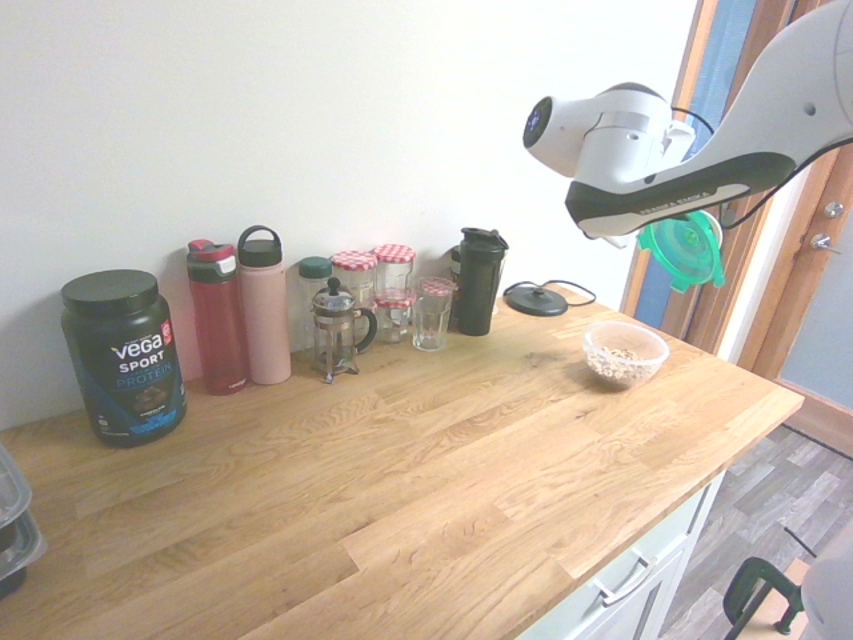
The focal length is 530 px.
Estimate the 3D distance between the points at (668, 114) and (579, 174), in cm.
11.8
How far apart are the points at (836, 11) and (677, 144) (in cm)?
36.6
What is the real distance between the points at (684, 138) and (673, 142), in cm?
1.7
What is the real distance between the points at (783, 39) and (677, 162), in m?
0.35
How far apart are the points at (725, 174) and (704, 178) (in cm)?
1.9
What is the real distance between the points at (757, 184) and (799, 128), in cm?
5.7
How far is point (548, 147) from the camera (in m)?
0.67
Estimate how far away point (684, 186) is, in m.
0.51
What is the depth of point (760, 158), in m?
0.46
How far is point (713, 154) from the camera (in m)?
0.48
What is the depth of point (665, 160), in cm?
76.5
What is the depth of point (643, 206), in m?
0.56
